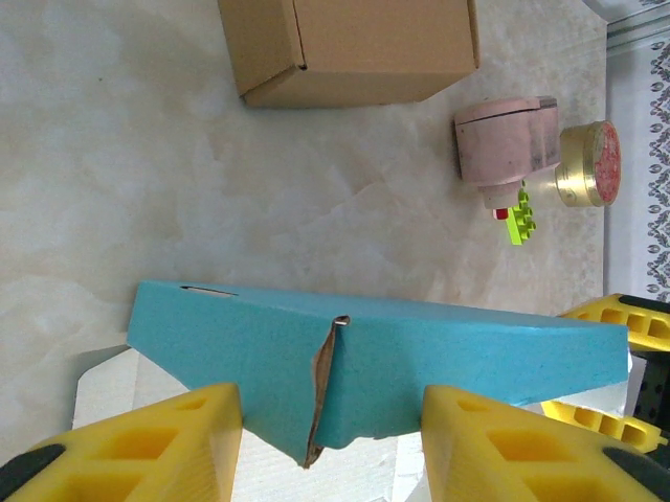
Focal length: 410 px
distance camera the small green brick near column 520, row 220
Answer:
about 39.1 cm
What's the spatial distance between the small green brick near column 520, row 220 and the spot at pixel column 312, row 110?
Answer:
about 24.9 cm
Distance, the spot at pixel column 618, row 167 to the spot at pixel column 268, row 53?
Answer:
about 48.7 cm
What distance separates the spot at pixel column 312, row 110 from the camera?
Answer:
about 24.3 cm
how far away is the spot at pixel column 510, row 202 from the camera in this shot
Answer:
about 32.5 cm
